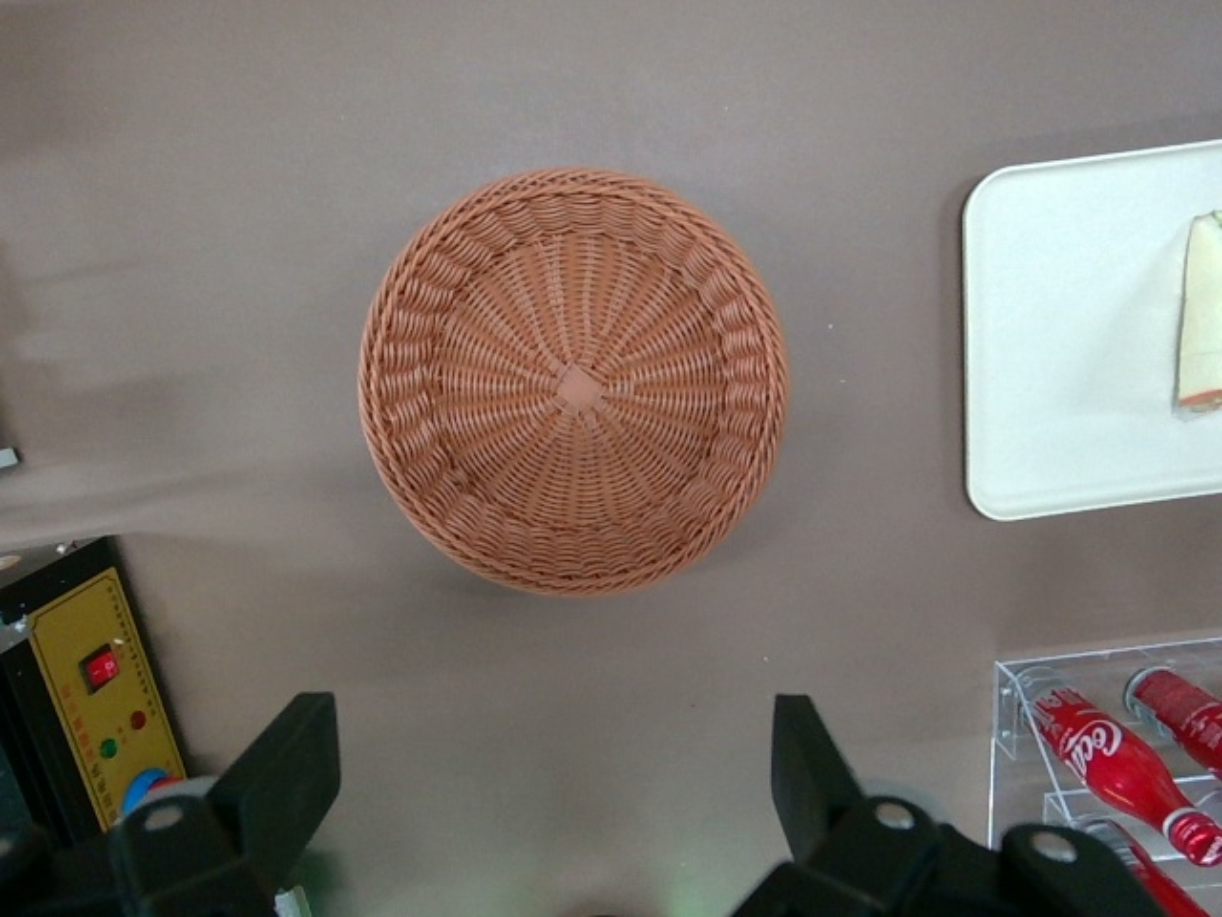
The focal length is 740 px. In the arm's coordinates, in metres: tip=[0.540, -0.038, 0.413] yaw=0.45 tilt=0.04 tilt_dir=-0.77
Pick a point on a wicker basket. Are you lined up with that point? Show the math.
Wicker basket: pixel (575, 381)
Going straight down, the gripper lands at: (588, 427)
Gap right in the picture ≈ -0.009 m
Gap up in the picture ≈ 0.034 m
Picture right, in the arm's axes = (cos(yaw), sin(yaw)) = (cos(0.45), sin(0.45)) = (0.900, 0.435)
Picture up, in the arm's axes = (-sin(yaw), cos(yaw)) = (-0.435, 0.900)
Move = gap right * picture right + gap up * picture up = -0.009 * (0.900, 0.435) + 0.034 * (-0.435, 0.900) = (-0.023, 0.027) m
New position = tip + move = (0.540, -0.038) + (-0.023, 0.027) = (0.517, -0.011) m
Length of the move = sqrt((-0.023)^2 + 0.027^2) = 0.035 m
Lined up (within 0.02 m)? 0.035 >= 0.02, so no
